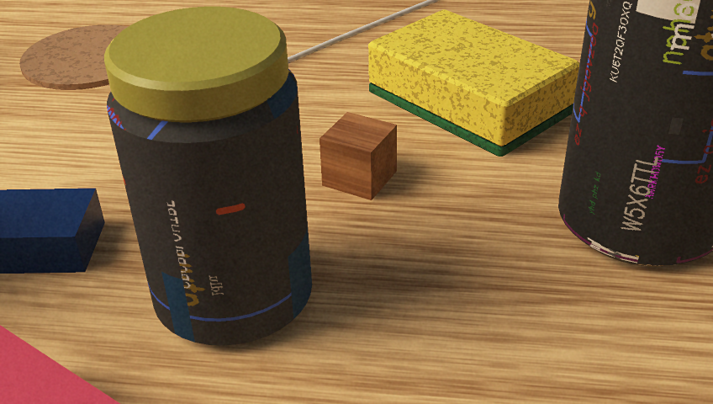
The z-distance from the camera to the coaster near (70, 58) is 539 mm.
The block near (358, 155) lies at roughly 401 mm from the camera.
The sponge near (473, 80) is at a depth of 442 mm.
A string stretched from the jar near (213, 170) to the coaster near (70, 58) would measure 306 mm.
